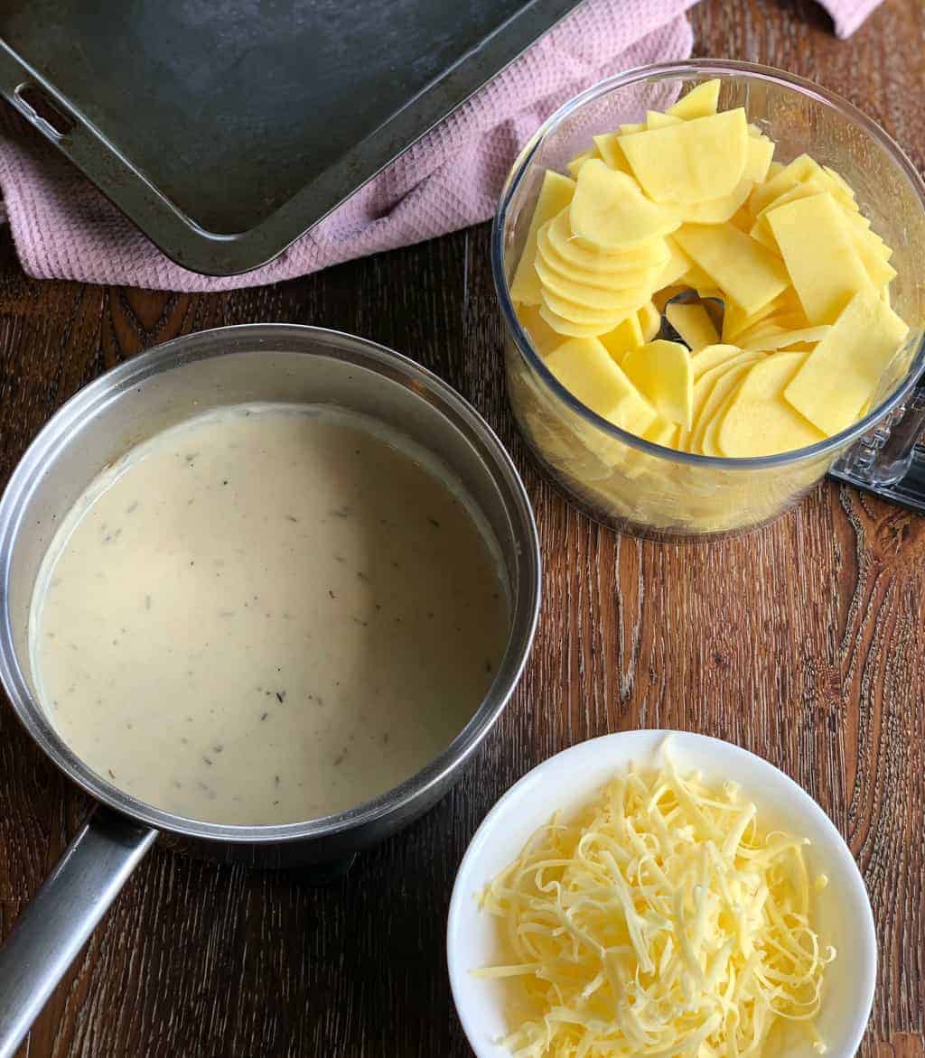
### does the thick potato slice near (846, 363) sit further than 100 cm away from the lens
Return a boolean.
false

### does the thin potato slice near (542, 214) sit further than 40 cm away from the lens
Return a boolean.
true

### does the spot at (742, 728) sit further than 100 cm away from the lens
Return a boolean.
false

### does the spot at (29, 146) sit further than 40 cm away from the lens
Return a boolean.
true

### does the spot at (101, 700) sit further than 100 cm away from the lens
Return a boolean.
false

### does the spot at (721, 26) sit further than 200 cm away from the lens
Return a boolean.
false

